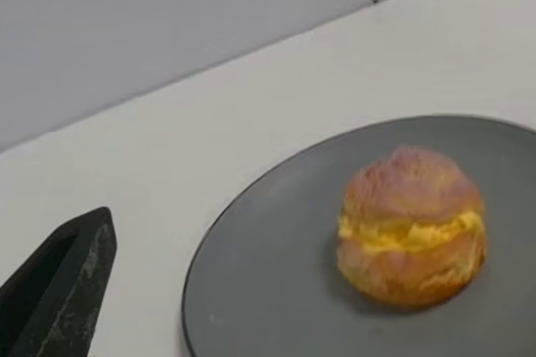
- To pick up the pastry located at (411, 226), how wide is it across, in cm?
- Approx. 6.9 cm
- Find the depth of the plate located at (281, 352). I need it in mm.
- Approx. 324 mm
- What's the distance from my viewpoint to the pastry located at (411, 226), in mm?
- Approx. 290 mm
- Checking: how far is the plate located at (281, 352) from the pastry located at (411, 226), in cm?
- Approx. 9.1 cm
